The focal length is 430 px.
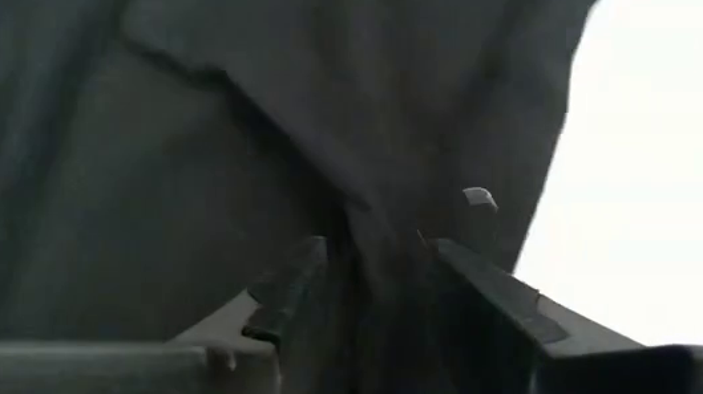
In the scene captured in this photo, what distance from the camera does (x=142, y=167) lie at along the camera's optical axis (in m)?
0.134

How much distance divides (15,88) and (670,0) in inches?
10.51

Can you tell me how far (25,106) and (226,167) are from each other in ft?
0.221

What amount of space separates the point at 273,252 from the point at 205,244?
0.021 metres

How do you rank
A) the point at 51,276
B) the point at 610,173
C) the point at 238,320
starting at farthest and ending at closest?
the point at 610,173
the point at 51,276
the point at 238,320

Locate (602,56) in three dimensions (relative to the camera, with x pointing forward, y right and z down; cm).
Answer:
(18.5, 10.6, -6.0)

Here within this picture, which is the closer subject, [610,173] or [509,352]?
[509,352]

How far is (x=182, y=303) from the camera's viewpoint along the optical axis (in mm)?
129

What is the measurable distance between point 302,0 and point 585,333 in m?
0.132

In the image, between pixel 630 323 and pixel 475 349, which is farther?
pixel 630 323

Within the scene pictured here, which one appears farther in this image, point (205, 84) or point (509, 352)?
point (205, 84)

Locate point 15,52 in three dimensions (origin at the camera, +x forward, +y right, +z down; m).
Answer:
(0.136, -0.112, -0.048)

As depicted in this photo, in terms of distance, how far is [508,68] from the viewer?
15.0 centimetres

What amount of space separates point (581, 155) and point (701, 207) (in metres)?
0.049

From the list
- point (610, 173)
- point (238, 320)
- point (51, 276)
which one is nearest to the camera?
point (238, 320)

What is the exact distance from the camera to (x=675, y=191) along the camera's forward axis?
0.565 ft

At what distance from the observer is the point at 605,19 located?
18.8cm

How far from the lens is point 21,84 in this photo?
0.441 feet

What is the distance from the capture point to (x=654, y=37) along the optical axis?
0.626 feet

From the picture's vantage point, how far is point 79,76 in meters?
0.139

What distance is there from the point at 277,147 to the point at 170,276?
52 mm

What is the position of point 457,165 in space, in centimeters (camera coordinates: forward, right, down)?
(14.1, 3.4, -1.0)

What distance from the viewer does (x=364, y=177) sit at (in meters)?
0.134
